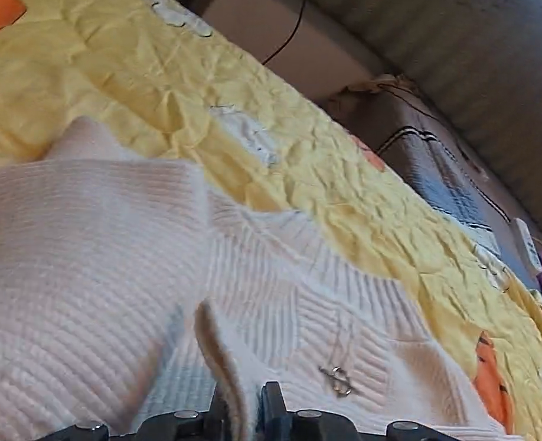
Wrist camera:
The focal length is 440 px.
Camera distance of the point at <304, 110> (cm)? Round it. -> ~50 cm
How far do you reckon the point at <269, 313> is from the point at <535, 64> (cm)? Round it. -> ~131 cm
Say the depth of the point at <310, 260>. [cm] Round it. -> ~30 cm
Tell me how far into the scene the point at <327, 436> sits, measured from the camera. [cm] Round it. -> ~8 cm
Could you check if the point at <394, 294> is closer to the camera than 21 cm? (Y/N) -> N
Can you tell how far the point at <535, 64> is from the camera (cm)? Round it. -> ~112 cm
